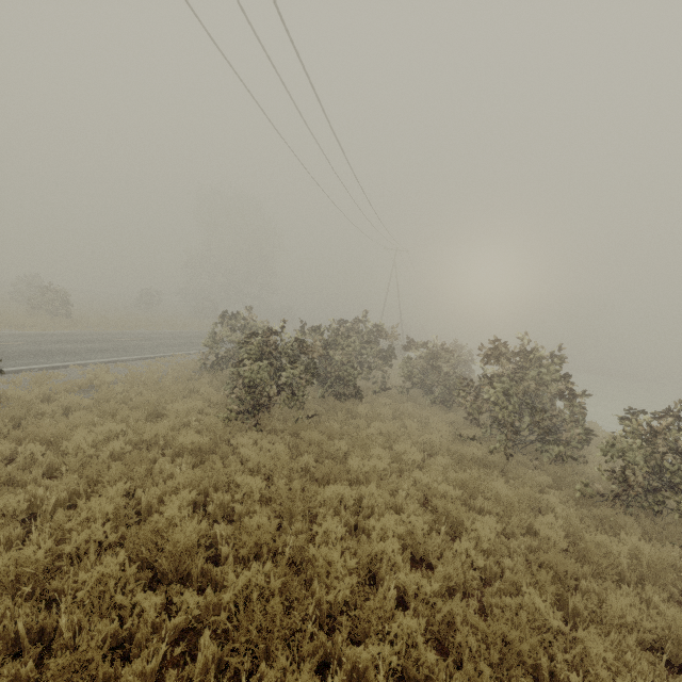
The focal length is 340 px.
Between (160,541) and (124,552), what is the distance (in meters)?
0.39

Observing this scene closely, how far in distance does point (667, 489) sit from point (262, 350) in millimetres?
9759

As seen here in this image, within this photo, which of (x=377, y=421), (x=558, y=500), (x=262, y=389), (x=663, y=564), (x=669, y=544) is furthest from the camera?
(x=377, y=421)

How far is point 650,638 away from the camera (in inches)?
174

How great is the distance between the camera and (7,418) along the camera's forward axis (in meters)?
7.23

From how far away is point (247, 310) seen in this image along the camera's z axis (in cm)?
1452

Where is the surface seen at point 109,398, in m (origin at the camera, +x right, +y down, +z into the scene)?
(-6.61, 1.62, 9.72)

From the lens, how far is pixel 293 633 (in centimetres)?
401

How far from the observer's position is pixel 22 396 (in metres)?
8.27

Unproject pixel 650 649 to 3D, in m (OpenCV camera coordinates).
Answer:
(4.13, 4.11, 4.55)

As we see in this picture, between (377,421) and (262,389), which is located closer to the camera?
(262,389)

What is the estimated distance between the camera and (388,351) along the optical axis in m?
15.2

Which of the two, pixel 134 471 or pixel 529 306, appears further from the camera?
pixel 529 306

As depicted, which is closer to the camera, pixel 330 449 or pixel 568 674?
pixel 568 674

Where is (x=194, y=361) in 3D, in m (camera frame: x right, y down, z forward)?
(-6.82, 0.97, 15.88)

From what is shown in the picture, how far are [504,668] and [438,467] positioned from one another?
194 inches

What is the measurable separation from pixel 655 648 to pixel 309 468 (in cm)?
599

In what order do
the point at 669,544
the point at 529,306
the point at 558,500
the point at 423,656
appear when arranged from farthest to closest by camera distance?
the point at 529,306
the point at 558,500
the point at 669,544
the point at 423,656

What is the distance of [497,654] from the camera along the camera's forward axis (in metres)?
3.68

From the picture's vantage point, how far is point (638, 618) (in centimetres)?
450

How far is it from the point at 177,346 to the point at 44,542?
16348mm
